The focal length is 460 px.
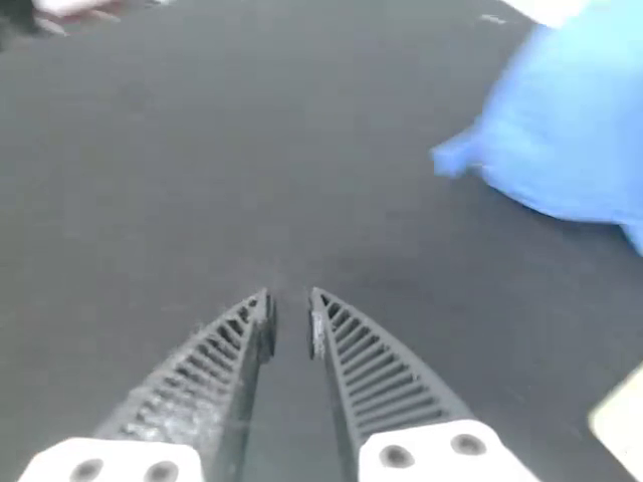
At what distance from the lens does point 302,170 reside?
10.91 inches

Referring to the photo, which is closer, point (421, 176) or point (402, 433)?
point (402, 433)

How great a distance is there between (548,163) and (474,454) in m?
0.21

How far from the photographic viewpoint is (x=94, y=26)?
34.4 cm

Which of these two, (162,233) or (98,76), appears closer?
(162,233)

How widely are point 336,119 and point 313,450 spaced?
0.644 feet

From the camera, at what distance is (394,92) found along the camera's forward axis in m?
0.31

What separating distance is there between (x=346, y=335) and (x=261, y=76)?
251mm

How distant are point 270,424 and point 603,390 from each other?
0.15 m

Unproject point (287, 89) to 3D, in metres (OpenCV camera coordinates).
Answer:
(-0.020, -0.100, 0.313)

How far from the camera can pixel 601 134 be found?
226 millimetres

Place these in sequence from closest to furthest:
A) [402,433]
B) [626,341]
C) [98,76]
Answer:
[402,433], [626,341], [98,76]

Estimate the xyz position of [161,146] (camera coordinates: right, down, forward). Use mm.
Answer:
(-97, -56, 287)

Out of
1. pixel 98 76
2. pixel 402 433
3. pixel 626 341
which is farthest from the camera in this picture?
pixel 98 76

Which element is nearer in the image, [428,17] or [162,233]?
[162,233]

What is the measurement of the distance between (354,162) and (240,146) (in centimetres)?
7.2

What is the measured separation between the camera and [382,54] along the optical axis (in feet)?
1.08

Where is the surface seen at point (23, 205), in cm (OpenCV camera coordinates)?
(-16.9, -1.7, 26.3)

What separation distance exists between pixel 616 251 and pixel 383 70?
0.608 ft

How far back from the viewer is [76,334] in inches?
8.83

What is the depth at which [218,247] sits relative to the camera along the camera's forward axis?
0.820 feet

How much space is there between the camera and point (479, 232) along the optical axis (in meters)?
0.25

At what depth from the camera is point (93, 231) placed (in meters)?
0.26
